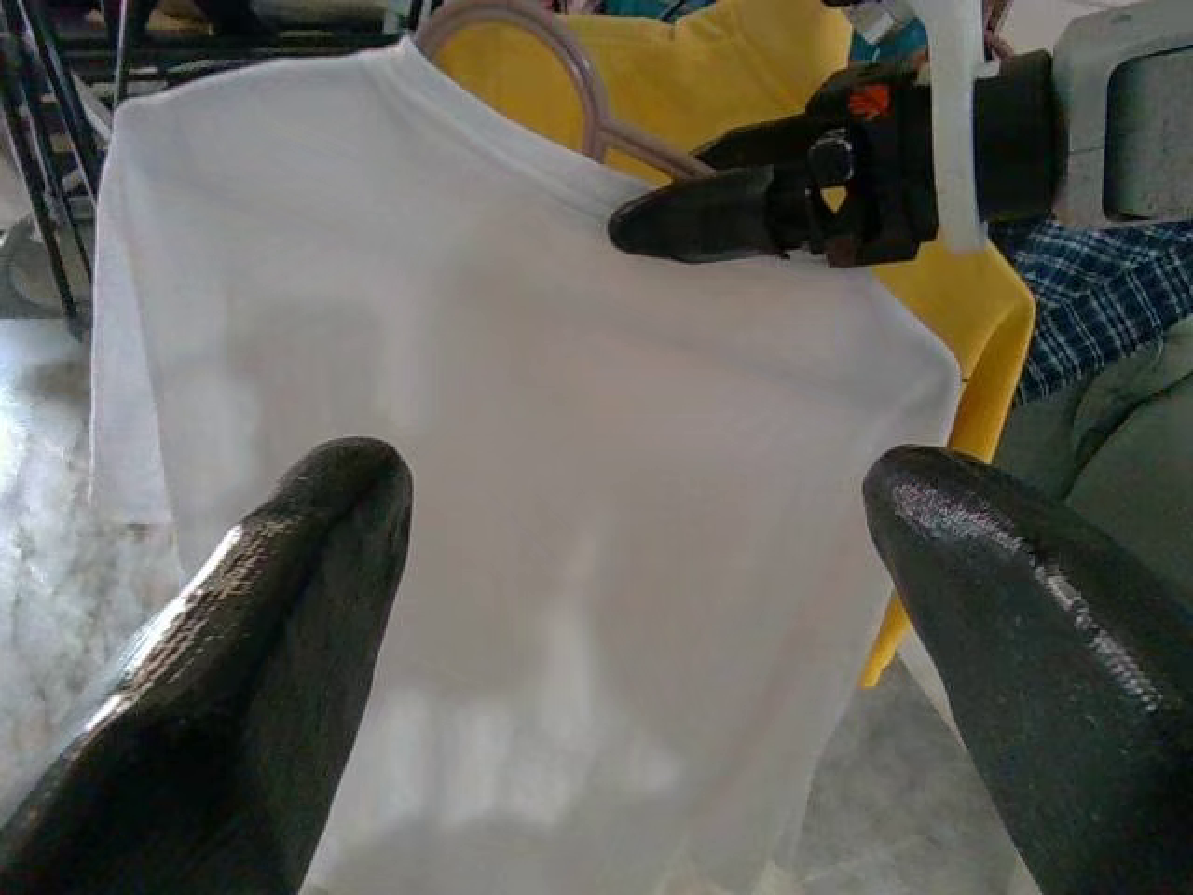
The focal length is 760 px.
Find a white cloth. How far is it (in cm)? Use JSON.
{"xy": [582, 675], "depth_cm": 43.6}
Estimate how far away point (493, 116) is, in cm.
28.0
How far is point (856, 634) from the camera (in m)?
0.365
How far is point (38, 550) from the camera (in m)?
0.964
